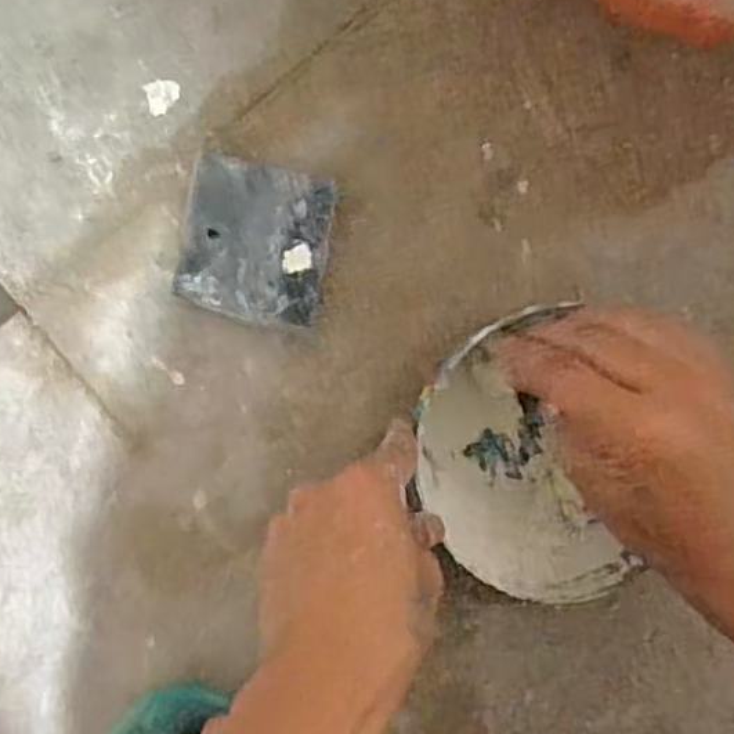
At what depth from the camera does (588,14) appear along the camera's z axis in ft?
1.57

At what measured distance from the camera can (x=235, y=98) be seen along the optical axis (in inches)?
18.00

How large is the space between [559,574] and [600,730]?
3.50 inches

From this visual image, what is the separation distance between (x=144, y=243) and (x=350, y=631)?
0.762 ft

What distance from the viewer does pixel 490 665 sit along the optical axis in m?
0.47

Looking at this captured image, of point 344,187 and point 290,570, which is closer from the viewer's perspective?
point 290,570

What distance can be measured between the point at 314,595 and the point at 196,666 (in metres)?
0.14

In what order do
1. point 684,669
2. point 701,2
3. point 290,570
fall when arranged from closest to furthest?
1. point 290,570
2. point 701,2
3. point 684,669

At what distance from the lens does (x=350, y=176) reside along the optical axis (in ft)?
1.52

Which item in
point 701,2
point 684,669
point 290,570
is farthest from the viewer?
point 684,669

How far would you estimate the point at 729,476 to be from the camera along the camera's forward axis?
363 mm

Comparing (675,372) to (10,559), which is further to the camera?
(10,559)

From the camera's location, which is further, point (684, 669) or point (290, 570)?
point (684, 669)

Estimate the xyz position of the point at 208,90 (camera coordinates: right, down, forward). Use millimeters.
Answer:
(-84, -145, 456)

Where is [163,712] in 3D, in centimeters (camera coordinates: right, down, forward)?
(-10.3, 17.5, 43.4)

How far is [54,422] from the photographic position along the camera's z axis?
0.45 metres

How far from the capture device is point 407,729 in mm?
465

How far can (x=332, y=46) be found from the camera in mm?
467

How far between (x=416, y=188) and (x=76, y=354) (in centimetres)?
20.0

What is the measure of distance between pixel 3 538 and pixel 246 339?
0.539ft

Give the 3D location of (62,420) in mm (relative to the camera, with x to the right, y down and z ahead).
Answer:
(-160, 28, 446)

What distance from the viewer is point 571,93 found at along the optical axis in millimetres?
480

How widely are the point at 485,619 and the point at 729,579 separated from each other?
14.3 cm
